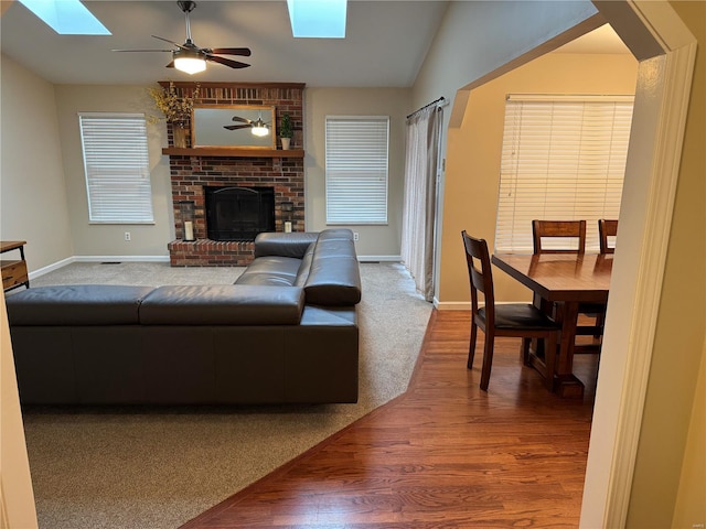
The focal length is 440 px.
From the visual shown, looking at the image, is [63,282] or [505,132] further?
[63,282]

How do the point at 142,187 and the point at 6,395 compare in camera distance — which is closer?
the point at 6,395

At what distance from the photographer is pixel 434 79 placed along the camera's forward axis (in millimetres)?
4617

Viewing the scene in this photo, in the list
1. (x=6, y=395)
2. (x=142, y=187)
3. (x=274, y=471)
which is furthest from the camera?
(x=142, y=187)

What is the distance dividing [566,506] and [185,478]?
166cm

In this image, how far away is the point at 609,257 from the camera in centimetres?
340

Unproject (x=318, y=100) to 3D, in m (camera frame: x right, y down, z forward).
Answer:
(-0.48, -2.26, 6.07)

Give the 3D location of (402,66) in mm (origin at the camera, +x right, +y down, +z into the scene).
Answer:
(603, -2431, 5414)

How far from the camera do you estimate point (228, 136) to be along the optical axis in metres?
6.00

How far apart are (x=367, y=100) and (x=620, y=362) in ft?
18.2

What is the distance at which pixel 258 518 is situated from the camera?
1787 millimetres

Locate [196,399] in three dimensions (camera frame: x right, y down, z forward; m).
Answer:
(-0.83, 0.72, 2.34)

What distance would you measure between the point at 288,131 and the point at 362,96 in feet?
3.73

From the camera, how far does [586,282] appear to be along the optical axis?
2590 mm

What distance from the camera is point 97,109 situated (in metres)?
5.99

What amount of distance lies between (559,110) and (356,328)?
326 centimetres

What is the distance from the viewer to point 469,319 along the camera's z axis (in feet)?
13.7

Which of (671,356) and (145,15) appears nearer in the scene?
(671,356)

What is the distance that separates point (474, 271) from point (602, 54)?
2.76 m

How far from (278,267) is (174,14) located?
276 centimetres

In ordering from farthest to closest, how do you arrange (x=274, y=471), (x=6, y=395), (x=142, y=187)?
1. (x=142, y=187)
2. (x=274, y=471)
3. (x=6, y=395)

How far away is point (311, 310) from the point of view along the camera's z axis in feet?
8.01

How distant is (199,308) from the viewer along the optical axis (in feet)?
7.30
